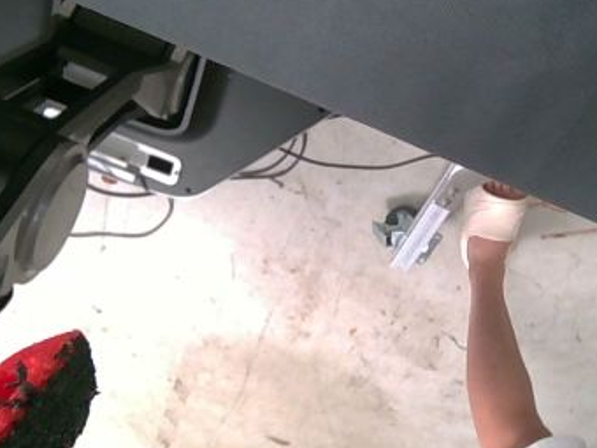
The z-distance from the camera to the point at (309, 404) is 210 cm.
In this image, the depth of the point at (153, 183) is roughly 108 cm.
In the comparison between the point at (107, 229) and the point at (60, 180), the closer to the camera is the point at (60, 180).
